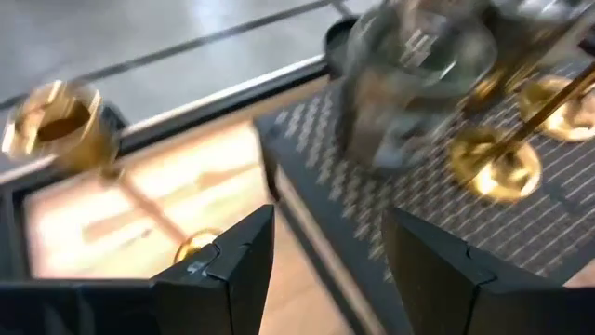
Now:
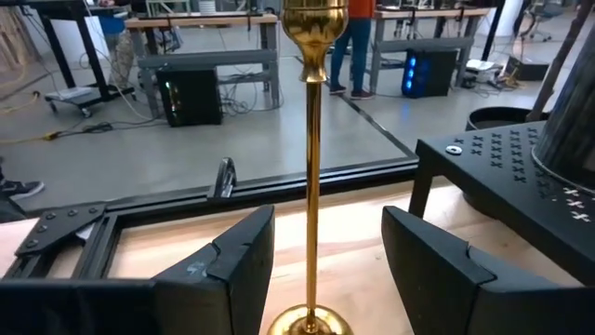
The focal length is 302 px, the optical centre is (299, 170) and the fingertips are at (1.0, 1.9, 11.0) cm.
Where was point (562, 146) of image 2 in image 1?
[351, 143]
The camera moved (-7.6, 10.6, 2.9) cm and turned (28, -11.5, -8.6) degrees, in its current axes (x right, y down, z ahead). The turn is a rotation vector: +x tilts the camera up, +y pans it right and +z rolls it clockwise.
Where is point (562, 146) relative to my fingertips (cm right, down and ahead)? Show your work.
Same point in image 1: (351, 143)
Lens distortion: small
Without the rotation = (351, 143) rotated by (-28, 11.5, 8.6) degrees = (417, 316)
Parallax in y = 316 - 146 = 170 px
Pixels from centre = 316 - 170 = 146 px
Depth = (focal length × move down - pixels from centre × move ahead) / parallax = (302 × 10.6 - 146 × 2.9) / 170 = (3201.2 - 423.4) / 170 = 2777.8 / 170 = 16.3 cm
Right of the camera ≈ 14.4 cm
Down from the camera ≈ -1.3 cm
Offset = (right, down, depth) - fingertips = (14.4, -1.3, 16.3) - (1.0, 1.9, 11.0) = (13.4, -3.2, 5.3) cm
Between the fingers? no
